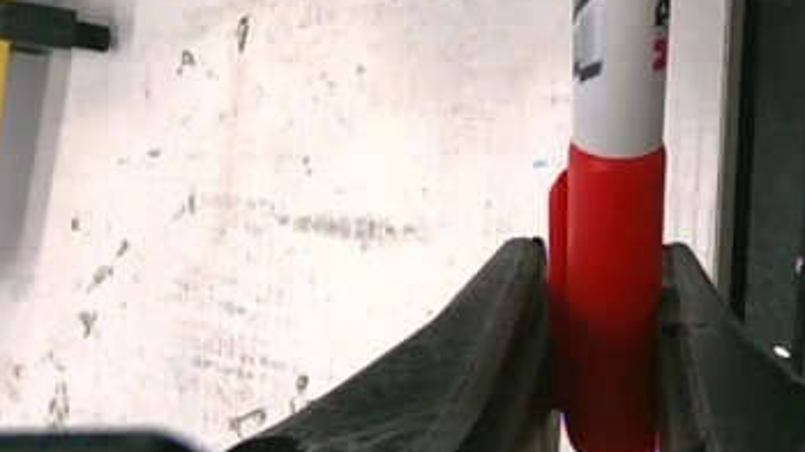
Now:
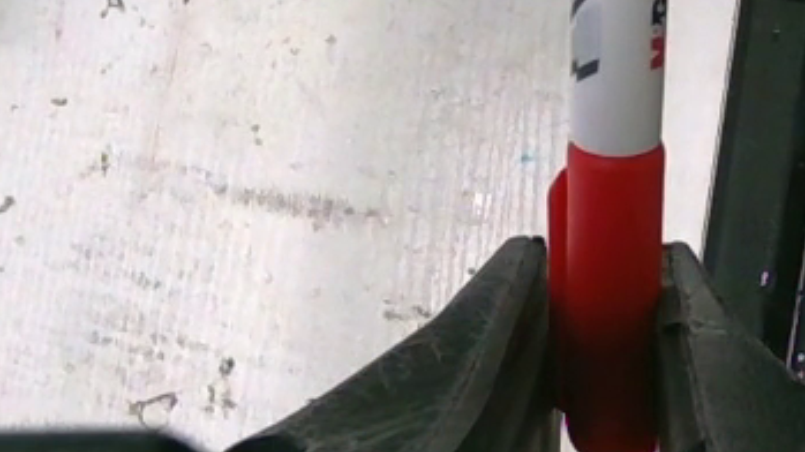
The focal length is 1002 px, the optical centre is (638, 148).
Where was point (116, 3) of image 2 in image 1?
[188, 60]
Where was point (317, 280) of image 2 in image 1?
[368, 297]
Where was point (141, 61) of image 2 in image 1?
[212, 109]
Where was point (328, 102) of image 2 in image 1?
[363, 129]
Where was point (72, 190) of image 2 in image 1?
[169, 231]
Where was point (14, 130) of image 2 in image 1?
[123, 182]
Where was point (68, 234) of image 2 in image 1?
[170, 270]
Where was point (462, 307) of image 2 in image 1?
on the gripper
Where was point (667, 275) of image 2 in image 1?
on the gripper
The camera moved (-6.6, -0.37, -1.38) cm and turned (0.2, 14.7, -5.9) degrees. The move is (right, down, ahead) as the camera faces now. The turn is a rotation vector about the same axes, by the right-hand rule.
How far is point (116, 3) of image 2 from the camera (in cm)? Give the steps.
Match in image 1: (188, 60)
Lens distortion: small
Without the rotation = (188, 60) rotated by (-0.2, -14.7, 5.9) degrees = (-155, -19)
Disparity in x = -155 - 116 = -271 px
Pixels from centre = -155 - 638 = -793 px
Depth = (focal length * move right - pixels from centre * move ahead) / disparity = (1002 * (-6.6) - (-793) * (-1.38)) / (-271) = (-6613.2 - 1094.34) / (-271) = -7707.54 / (-271) = 28.4 cm
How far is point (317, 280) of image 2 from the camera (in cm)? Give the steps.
Match in image 1: (368, 297)
Lens distortion: small
Without the rotation = (368, 297) rotated by (-0.2, -14.7, 5.9) degrees = (48, 272)
Disparity in x = 48 - 317 = -269 px
Pixels from centre = 48 - 638 = -590 px
Depth = (focal length * move right - pixels from centre * move ahead) / disparity = (1002 * (-6.6) - (-590) * (-1.38)) / (-269) = (-6613.2 - 814.2) / (-269) = -7427.4 / (-269) = 27.6 cm
